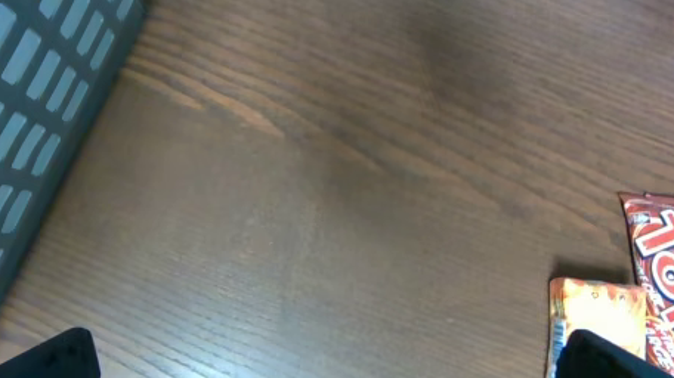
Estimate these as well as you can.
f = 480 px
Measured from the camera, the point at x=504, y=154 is 35.0 centimeters away.
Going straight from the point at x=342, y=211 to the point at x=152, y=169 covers 13.7 centimeters.
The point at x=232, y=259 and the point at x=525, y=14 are 28.6 centimeters apart.
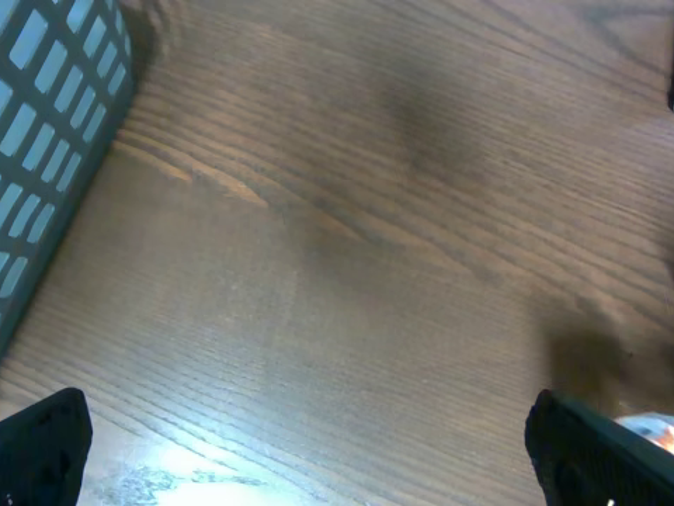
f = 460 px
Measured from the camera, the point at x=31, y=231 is 26.4 centimeters away.
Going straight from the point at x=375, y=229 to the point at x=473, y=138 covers 11.0 centimeters.
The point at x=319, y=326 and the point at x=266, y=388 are 5.7 centimeters apart.
